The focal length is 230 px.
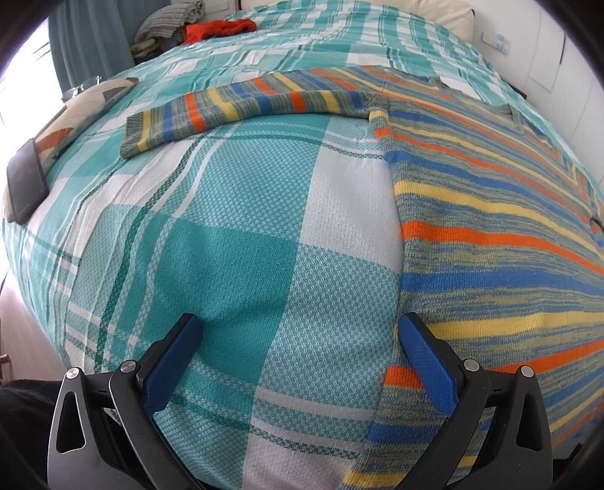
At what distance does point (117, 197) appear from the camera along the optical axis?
126mm

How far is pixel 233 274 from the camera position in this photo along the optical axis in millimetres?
100

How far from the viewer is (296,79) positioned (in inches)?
8.29

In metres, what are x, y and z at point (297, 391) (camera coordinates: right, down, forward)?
(0.000, 0.055, 0.079)

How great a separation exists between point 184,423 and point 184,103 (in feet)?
0.910

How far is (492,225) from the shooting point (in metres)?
0.105

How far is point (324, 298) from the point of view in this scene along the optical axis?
3.67 inches

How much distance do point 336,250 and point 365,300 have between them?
2.6 cm

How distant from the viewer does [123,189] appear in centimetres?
13.0

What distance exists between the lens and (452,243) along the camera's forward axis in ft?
0.334

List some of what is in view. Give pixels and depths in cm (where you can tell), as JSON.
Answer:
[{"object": "sweater", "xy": [490, 233], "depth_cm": 10.2}, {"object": "patterned cushion", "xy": [83, 109]}, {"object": "phone", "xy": [26, 184]}]

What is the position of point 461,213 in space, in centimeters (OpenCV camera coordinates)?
(9.5, -2.1, 11.0)

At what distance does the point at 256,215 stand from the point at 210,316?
0.175 ft

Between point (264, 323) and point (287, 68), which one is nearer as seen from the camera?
point (264, 323)

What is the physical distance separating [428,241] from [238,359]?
0.103 metres

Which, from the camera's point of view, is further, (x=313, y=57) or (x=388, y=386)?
(x=313, y=57)

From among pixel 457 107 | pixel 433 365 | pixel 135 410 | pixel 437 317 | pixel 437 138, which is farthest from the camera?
pixel 457 107

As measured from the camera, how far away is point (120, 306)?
0.302 ft
